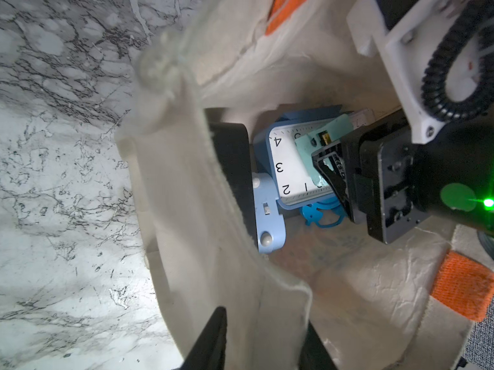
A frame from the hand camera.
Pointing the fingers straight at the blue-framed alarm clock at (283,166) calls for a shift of thirty-four millimetres to the right and two millimetres up.
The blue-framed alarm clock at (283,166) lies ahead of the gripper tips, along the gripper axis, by one hundred eighty-one millimetres.
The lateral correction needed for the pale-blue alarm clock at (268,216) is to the right.
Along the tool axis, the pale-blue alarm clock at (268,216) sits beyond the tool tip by one hundred twenty-eight millimetres.
